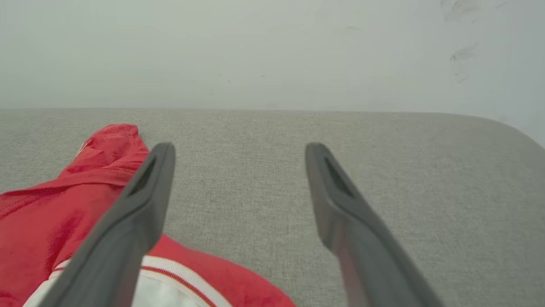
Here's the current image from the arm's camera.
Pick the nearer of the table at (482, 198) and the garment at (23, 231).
The garment

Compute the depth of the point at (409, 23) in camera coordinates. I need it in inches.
23.4 in

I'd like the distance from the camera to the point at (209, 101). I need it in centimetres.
69.0 cm

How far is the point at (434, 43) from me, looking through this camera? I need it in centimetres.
61.4 cm

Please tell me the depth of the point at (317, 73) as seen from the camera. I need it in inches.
25.6 in

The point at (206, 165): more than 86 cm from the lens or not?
Nope

